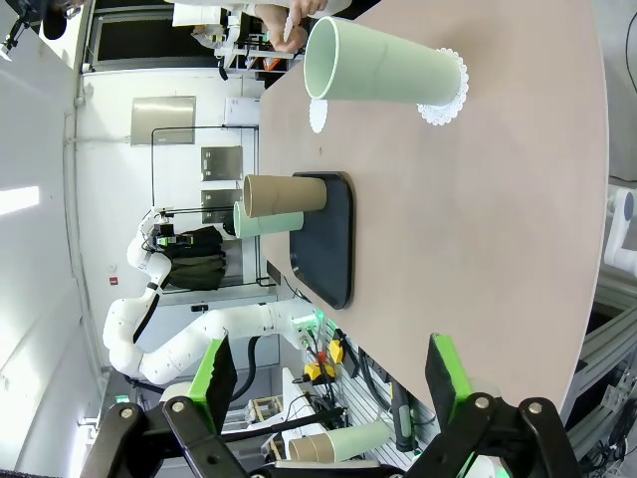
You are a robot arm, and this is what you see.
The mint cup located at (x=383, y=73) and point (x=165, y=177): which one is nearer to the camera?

mint cup located at (x=383, y=73)

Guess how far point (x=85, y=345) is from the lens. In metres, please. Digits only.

3.77

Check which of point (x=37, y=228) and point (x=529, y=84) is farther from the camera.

point (x=37, y=228)

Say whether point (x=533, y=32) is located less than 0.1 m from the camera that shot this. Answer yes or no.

No.

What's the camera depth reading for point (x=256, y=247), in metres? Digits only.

4.71

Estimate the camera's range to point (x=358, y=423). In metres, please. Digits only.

0.99

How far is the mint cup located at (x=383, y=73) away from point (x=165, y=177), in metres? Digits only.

4.34

